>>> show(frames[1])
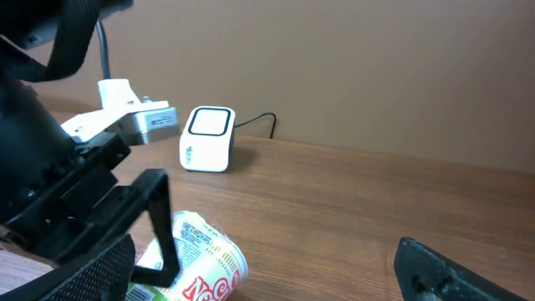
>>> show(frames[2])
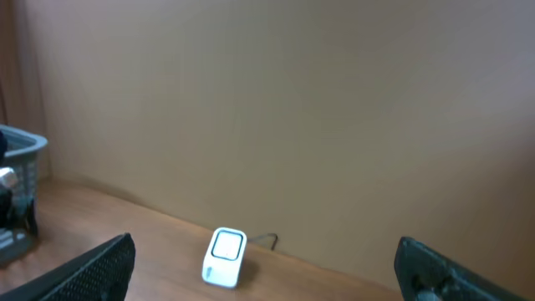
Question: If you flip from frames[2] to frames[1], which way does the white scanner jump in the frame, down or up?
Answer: up

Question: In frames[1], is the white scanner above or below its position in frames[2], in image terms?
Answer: above

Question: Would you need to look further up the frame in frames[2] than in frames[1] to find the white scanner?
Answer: no

